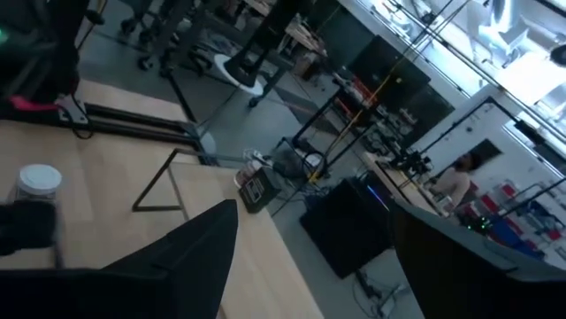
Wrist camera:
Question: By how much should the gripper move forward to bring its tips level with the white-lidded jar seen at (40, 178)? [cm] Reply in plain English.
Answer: The approach-axis offset between the TCP and the white-lidded jar seen at (40, 178) is 25.4 cm.

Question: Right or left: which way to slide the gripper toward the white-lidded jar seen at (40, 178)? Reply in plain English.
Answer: To center on the white-lidded jar seen at (40, 178), the arm must translate left.

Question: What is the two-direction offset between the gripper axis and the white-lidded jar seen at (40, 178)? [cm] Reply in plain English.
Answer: The in-plane displacement from the gripper axis to the white-lidded jar seen at (40, 178) amounts to 34.1 cm to the left and 10.1 cm down.

